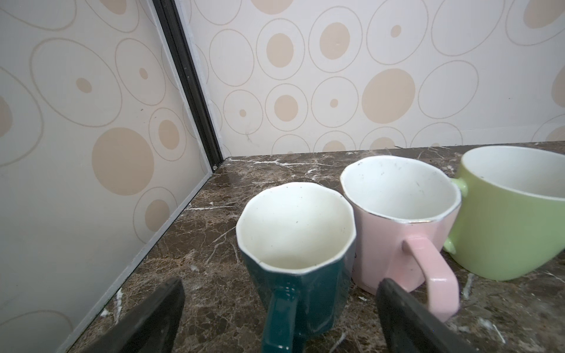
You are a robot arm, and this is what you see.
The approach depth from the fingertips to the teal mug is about 0.08 meters.
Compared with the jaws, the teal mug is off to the right.
